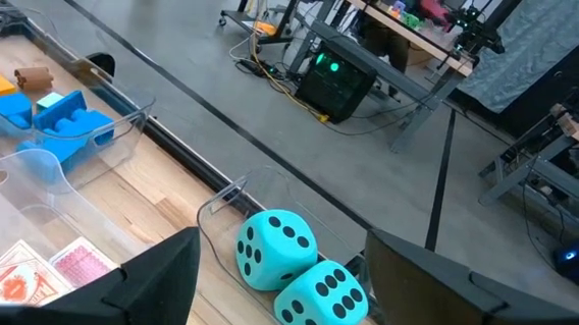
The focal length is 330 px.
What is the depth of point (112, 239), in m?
0.407
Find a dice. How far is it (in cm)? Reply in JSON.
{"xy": [276, 256], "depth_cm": 39.2}
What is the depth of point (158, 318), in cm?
7.3
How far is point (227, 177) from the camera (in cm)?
54.4
